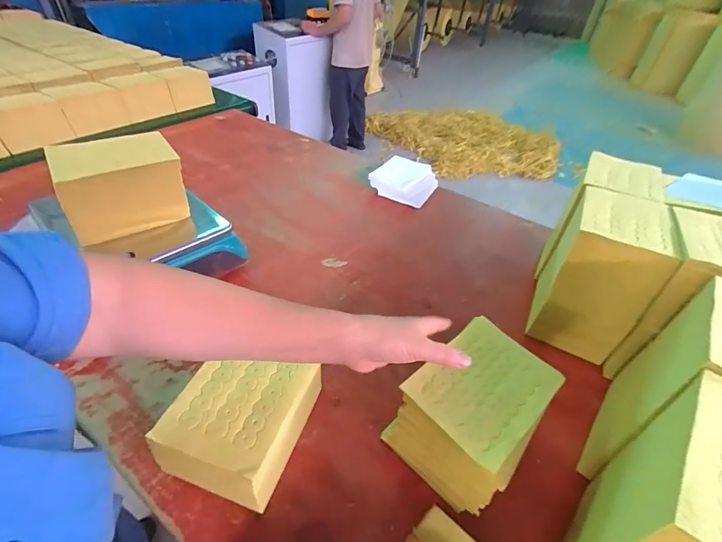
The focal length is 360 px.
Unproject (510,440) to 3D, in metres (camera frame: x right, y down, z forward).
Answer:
(0.147, 0.167, 0.351)

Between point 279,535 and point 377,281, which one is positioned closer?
point 279,535

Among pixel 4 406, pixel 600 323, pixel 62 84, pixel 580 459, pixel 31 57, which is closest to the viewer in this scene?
pixel 4 406

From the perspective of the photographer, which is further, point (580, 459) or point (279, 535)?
point (580, 459)

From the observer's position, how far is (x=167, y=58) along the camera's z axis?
1.20 m

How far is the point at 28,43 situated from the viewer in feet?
3.97

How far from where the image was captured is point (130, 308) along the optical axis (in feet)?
0.97

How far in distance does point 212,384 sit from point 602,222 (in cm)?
54.8

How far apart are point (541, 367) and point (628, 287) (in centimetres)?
19.0

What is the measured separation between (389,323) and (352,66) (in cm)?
263.9

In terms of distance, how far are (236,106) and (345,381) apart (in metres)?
1.20

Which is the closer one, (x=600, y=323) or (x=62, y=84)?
(x=600, y=323)

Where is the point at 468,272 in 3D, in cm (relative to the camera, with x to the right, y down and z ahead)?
(20.4, 0.2, 67.6)

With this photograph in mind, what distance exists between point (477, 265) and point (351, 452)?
407mm

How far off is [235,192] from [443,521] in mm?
807

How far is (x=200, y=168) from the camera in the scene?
95.9 centimetres

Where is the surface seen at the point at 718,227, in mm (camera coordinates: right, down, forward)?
(487, -59, 486)

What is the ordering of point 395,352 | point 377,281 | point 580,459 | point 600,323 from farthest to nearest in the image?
point 377,281 > point 600,323 > point 580,459 > point 395,352

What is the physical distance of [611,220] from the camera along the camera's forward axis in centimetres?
50.4

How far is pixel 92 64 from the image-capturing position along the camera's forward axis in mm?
1162

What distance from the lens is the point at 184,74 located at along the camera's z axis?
117.8 cm

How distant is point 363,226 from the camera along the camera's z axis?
2.752 feet

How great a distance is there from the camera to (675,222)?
1.635ft
